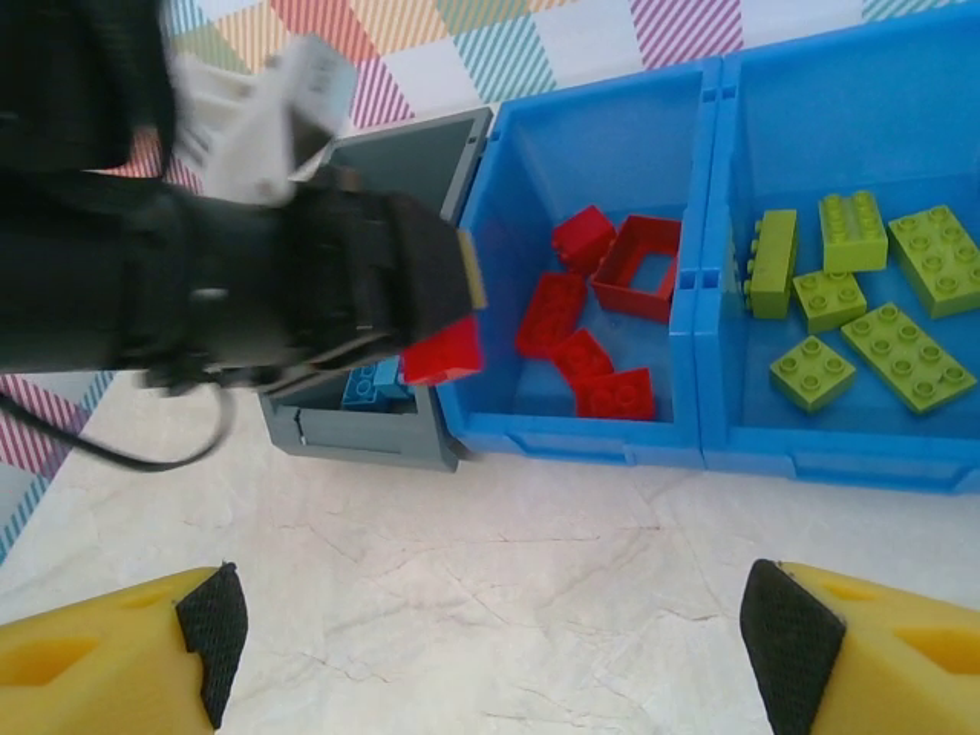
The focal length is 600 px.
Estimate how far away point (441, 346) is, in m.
0.279
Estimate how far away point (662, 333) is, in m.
0.411
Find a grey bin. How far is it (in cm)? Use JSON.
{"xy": [426, 160], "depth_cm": 47.9}
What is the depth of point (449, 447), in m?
0.387
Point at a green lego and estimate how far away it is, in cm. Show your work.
Pixel: (921, 371)
Endpoints: (865, 316), (950, 400)
Size in pixels = √((950 − 865)² + (400 − 316)²) = 120 px
True size ≈ 6.2 cm
Distance = focal length × true size / size in pixels = 600 × 6.2 / 120 = 31.0 cm
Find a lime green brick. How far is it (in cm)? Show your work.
Pixel: (812, 374)
Endpoints: (789, 351), (835, 397)
Size in pixels = √((835 − 789)² + (397 − 351)²) = 65 px
True size ≈ 3.5 cm
Distance = focal length × true size / size in pixels = 600 × 3.5 / 65 = 32.3 cm
